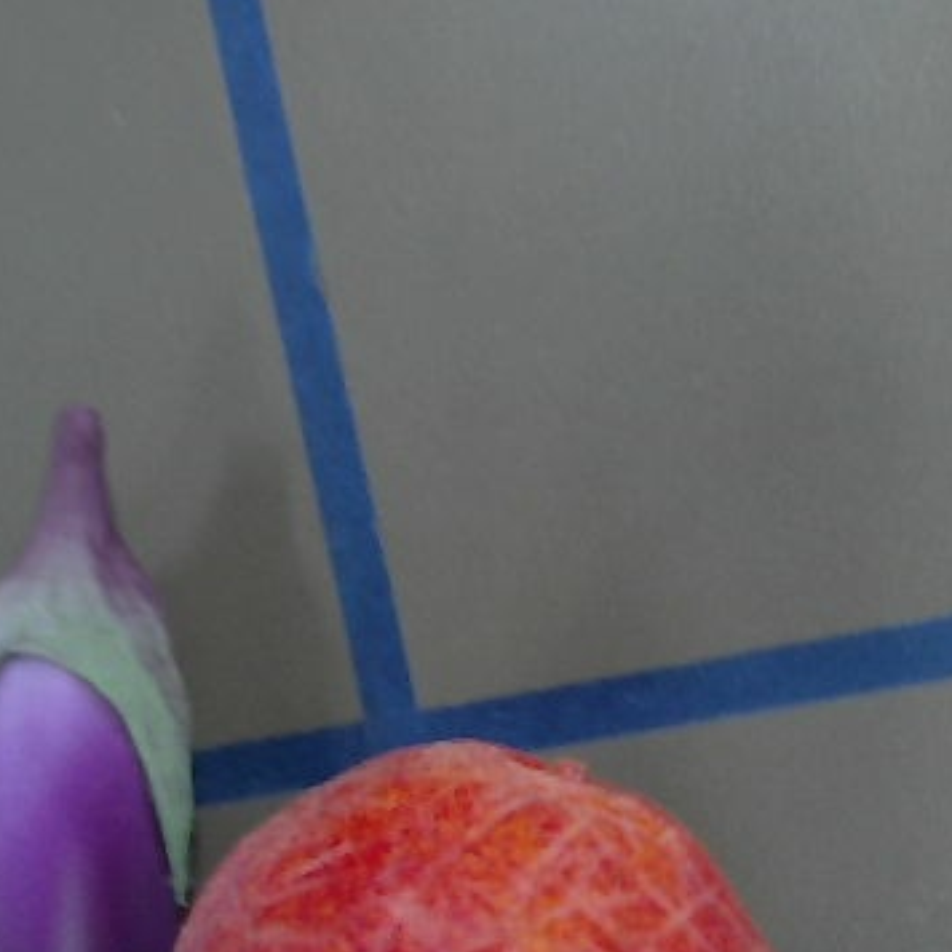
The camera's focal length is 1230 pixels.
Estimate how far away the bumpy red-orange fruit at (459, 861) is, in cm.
13.7
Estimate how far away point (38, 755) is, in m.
0.191
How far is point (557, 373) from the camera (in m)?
0.220
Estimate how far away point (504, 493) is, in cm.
21.9
